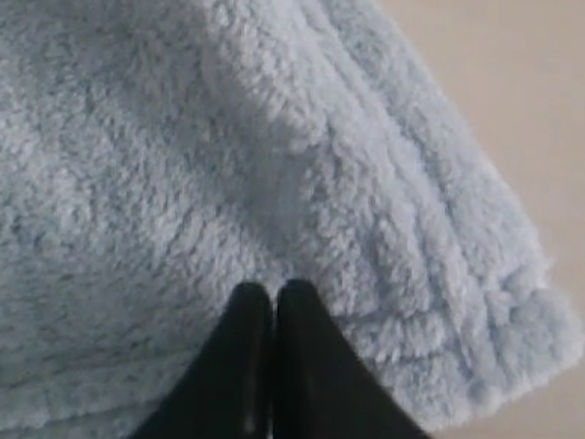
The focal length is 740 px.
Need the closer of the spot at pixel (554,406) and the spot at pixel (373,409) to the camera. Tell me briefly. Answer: The spot at pixel (373,409), it seems.
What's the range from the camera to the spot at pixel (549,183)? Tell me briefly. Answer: 137 mm, roughly.
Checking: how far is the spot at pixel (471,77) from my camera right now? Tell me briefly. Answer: 135 mm from the camera.
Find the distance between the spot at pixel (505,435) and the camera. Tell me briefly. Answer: Somewhere near 138 mm.
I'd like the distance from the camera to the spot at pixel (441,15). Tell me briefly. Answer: Depth: 135 mm.
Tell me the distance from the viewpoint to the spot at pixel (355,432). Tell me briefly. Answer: 79 mm.
